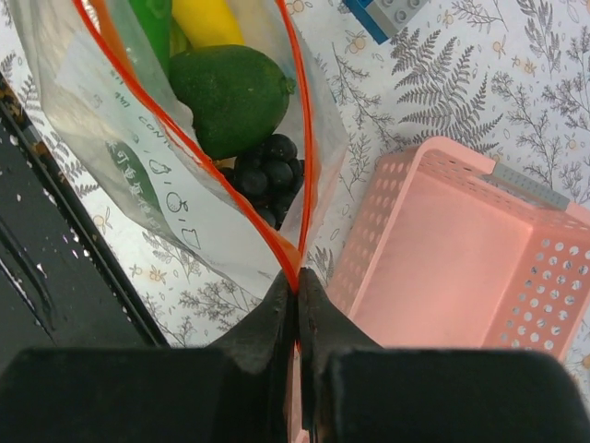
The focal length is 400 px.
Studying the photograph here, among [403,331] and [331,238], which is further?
[403,331]

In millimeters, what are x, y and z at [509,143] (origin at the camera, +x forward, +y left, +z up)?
(396, -215, 78)

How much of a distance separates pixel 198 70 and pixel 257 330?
152 mm

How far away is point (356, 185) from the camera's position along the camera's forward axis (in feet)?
1.206

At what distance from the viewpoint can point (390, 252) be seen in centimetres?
38.2

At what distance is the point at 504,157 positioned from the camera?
397mm

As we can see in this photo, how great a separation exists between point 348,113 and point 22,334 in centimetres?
32.8

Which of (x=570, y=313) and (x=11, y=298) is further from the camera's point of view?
(x=570, y=313)

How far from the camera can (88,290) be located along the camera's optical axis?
32.9 cm

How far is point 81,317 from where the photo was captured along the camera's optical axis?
330 millimetres

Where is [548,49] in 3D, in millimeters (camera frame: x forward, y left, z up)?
(390, -252, 170)

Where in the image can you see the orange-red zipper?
(182, 139)

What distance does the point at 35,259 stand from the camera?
0.317m

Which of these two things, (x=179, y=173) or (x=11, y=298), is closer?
(x=179, y=173)

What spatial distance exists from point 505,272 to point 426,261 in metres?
0.096

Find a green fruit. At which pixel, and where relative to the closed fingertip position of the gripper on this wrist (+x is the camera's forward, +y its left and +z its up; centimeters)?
(230,96), offset (4.7, 3.3, 8.1)

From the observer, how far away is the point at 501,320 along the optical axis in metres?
0.411

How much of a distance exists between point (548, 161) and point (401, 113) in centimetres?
17.6

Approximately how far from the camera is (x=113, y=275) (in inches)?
13.11
